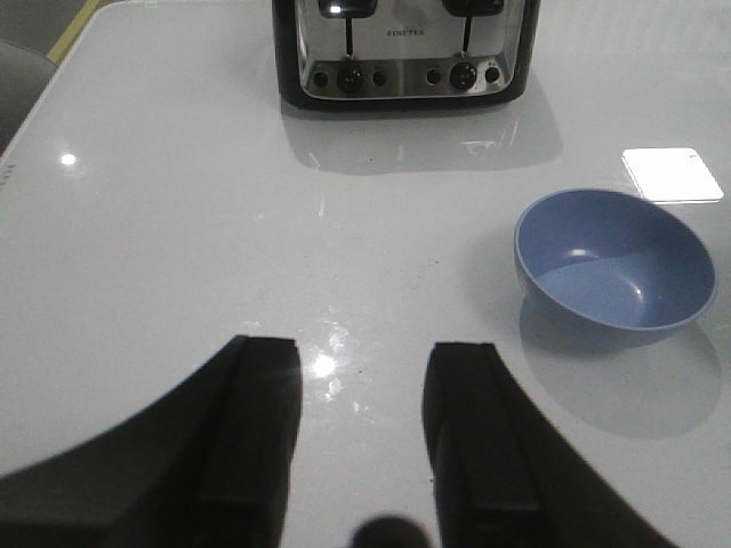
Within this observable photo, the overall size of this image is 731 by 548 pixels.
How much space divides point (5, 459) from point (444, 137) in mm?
458

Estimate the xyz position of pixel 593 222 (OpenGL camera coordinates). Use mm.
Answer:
(181, 21, -450)

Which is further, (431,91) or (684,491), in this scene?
(431,91)

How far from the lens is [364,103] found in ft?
1.924

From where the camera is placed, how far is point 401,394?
0.384 metres

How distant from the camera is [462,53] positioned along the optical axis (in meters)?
0.562

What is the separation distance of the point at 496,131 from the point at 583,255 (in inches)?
7.38

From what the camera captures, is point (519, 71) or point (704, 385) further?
point (519, 71)

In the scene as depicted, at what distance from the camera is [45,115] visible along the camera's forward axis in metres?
0.614

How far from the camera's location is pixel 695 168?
54.5 centimetres

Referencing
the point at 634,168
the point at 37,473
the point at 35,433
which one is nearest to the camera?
the point at 37,473

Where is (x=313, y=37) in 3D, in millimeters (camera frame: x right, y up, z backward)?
(-51, 204, -542)

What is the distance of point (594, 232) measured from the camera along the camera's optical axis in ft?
1.486

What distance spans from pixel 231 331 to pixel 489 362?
33.8 cm

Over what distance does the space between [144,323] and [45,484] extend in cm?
38.5

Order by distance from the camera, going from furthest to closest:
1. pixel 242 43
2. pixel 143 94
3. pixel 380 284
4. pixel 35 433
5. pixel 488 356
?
1. pixel 242 43
2. pixel 143 94
3. pixel 380 284
4. pixel 35 433
5. pixel 488 356

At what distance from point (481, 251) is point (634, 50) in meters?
0.410

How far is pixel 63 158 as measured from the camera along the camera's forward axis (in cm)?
56.5

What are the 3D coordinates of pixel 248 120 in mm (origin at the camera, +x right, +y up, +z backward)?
(-127, 138, -607)

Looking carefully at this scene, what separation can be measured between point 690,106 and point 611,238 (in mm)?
271

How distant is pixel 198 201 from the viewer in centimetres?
51.9

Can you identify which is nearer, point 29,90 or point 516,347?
point 516,347

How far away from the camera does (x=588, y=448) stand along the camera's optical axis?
1.175 ft
